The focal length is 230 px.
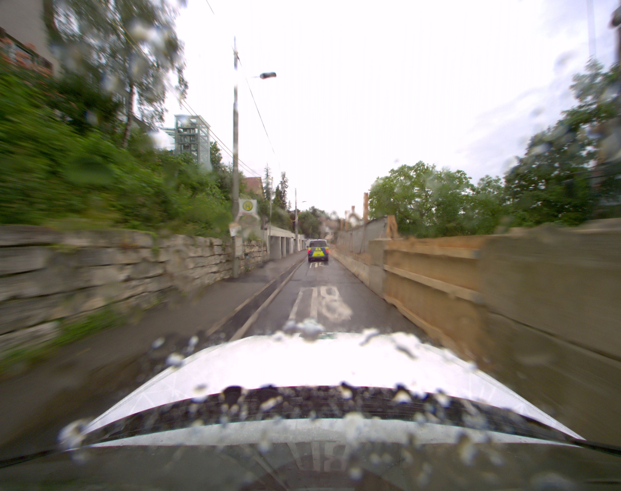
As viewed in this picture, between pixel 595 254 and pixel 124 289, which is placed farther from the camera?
pixel 124 289

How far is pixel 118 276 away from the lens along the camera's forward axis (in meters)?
4.51

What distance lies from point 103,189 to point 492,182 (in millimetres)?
32984

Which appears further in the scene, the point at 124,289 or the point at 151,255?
the point at 151,255

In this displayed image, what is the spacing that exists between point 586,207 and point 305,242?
54.4 metres

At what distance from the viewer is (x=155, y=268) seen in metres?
5.51

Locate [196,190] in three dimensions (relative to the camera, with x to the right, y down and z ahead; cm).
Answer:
(-512, -226, 1001)

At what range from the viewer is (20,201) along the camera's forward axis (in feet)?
12.3

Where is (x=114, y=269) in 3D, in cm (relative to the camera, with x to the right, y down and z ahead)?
(-381, 48, 441)

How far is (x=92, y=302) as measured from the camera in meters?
3.90

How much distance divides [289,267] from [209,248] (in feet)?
18.9

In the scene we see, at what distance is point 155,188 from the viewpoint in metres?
7.14

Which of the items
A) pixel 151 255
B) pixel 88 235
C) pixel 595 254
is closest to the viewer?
pixel 595 254

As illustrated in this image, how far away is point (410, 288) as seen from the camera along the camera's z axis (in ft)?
15.6

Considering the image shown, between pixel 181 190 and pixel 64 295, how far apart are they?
569 cm

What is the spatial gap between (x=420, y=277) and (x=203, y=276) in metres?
6.55

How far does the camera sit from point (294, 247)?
4101 centimetres

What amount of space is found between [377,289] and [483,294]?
4397mm

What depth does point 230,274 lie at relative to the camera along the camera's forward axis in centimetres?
993

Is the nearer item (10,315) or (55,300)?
(10,315)

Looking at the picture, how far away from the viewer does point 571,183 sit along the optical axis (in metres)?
5.07

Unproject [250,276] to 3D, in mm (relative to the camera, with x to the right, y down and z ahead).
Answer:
(-2712, 1365, 9853)

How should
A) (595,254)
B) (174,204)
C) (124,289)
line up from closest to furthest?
1. (595,254)
2. (124,289)
3. (174,204)
